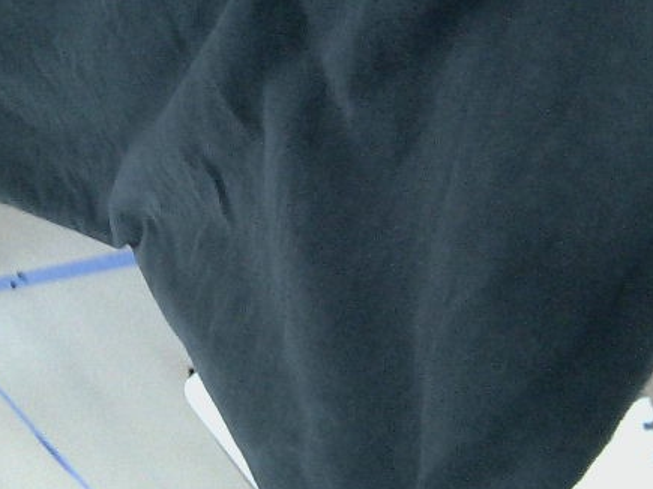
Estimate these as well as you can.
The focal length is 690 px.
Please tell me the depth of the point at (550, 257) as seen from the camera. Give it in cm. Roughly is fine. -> 20 cm
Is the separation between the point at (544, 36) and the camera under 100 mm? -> no
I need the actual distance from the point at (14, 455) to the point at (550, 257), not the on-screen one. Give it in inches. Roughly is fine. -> 25 in
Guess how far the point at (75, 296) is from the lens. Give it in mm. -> 445 mm
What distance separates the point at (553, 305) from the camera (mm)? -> 206 mm
